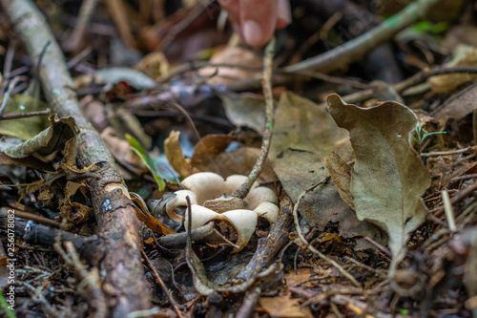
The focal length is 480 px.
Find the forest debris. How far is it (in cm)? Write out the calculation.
Pixel: (385, 169)
Edge pixels: (368, 108), (404, 255)
Size in pixels = sqrt((404 - 368)^2 + (255 - 108)^2) = 151 px
Real size: about 6.9 cm
Depth = focal length * real size / size in pixels = 480 * 6.9 / 151 = 21.9 cm
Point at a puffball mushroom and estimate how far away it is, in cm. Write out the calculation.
Pixel: (224, 204)
Edge pixels: (176, 195), (278, 213)
Size in pixels = sqrt((278 - 176)^2 + (213 - 195)^2) = 104 px
Real size: about 5.0 cm
Depth = focal length * real size / size in pixels = 480 * 5.0 / 104 = 23.1 cm
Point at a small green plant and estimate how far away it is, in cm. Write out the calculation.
Pixel: (423, 137)
Edge pixels: (414, 140), (445, 132)
Size in pixels = sqrt((445 - 414)^2 + (140 - 132)^2) = 32 px
Real size: about 1.6 cm
Depth = focal length * real size / size in pixels = 480 * 1.6 / 32 = 24.0 cm
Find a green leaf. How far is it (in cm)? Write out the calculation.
Pixel: (146, 160)
Edge pixels: (127, 134), (164, 189)
Size in pixels = sqrt((164 - 127)^2 + (189 - 134)^2) = 66 px
Real size: about 3.9 cm
Depth = focal length * real size / size in pixels = 480 * 3.9 / 66 = 28.4 cm
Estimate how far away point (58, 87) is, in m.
0.295
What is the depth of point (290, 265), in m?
0.217
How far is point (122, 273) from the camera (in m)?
0.187
